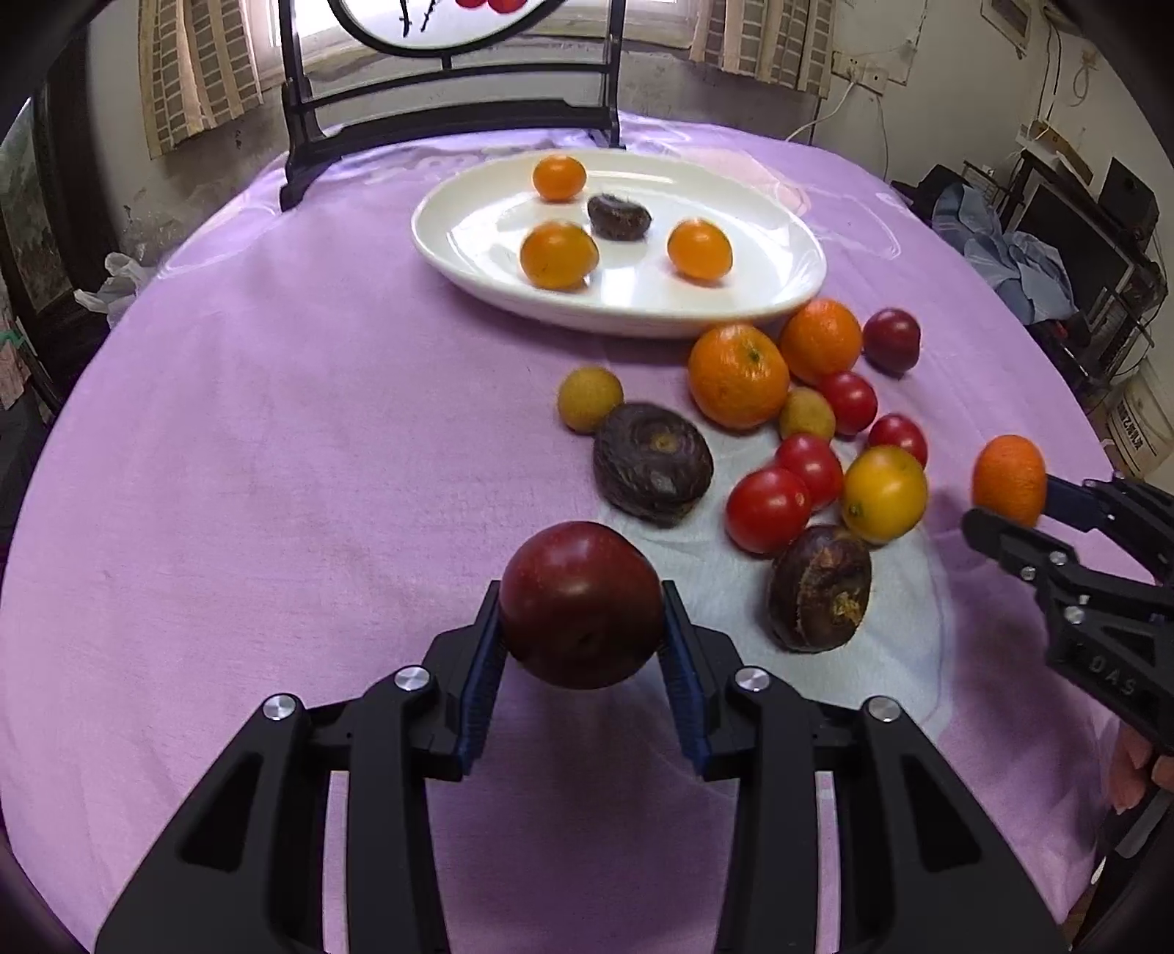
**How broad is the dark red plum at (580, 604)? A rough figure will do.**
Maybe 4 cm.

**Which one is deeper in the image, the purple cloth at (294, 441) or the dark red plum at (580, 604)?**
The farther one is the purple cloth.

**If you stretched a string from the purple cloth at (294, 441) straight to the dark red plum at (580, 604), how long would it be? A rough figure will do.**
Close to 15 cm.

